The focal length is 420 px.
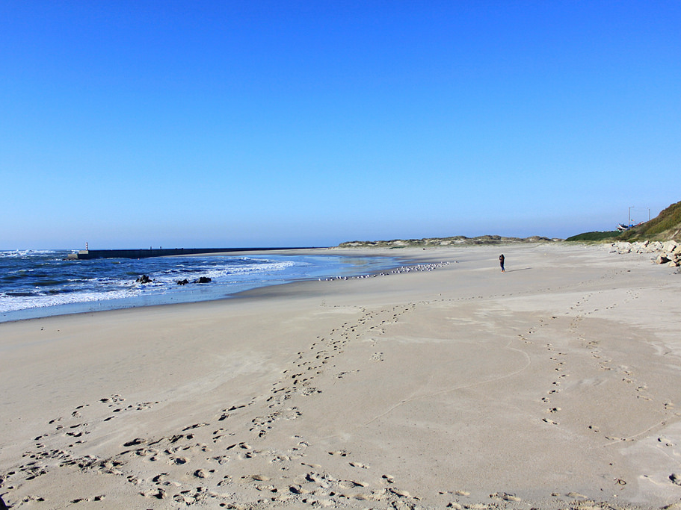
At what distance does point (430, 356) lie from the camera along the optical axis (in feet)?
23.0

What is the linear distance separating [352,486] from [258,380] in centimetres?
313

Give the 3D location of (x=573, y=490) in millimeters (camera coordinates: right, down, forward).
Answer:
(1767, 1793, 3215)

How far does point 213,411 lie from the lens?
16.8 ft

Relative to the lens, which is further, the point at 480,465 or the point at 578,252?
the point at 578,252

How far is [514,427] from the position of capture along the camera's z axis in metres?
4.30

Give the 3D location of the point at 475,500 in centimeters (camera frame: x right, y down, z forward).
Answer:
(100, 182, 313)

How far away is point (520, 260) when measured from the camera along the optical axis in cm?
3332

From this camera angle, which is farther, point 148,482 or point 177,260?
point 177,260

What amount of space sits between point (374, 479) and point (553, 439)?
1.84 m

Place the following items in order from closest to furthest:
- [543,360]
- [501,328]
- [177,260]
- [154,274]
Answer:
1. [543,360]
2. [501,328]
3. [154,274]
4. [177,260]

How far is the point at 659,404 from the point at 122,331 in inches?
410

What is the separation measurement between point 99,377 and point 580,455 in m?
6.61

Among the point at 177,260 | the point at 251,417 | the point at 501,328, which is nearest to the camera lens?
the point at 251,417

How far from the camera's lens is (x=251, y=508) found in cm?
309

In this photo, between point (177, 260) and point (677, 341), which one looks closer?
point (677, 341)

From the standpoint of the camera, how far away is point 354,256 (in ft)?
213

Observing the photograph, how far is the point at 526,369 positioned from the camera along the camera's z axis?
605cm

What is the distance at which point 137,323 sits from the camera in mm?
11405

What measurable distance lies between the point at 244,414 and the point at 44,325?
9.59m

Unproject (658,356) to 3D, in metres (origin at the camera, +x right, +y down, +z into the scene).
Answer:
(4.74, 1.52, 6.32)

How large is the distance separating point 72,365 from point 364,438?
5.87 meters

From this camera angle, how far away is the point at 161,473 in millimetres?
3686
